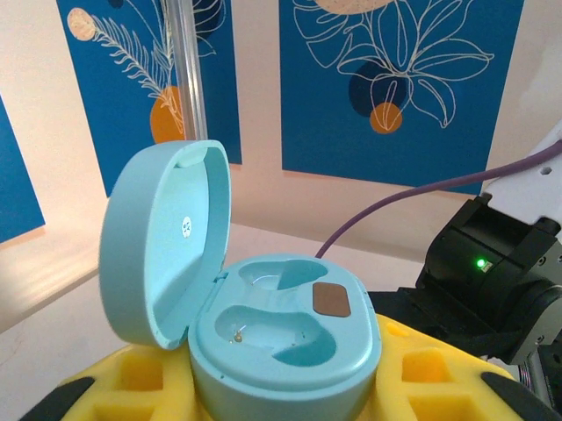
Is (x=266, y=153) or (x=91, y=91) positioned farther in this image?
(x=266, y=153)

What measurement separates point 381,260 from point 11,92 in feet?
2.24

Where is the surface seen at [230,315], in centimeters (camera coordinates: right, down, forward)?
(-1.1, 2.3, 7.4)

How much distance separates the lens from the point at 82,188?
2.075ft

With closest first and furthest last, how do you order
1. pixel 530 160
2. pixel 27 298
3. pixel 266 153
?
pixel 530 160, pixel 27 298, pixel 266 153

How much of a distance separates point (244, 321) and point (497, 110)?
2.186ft

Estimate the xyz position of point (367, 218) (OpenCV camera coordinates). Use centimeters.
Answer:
(19.1, 2.3, 77.0)

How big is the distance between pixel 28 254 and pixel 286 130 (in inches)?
21.32

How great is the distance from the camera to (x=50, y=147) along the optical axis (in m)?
0.57

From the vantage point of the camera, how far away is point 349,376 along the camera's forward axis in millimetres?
60

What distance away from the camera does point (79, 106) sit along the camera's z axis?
1.983 ft

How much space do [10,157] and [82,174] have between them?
120 mm

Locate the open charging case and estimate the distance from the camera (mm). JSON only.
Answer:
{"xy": [285, 324], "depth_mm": 74}

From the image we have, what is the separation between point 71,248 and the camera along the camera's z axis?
63.2cm

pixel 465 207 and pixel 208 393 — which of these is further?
pixel 465 207

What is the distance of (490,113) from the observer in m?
0.59

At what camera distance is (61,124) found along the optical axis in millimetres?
581

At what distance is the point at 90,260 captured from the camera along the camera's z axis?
67.1cm
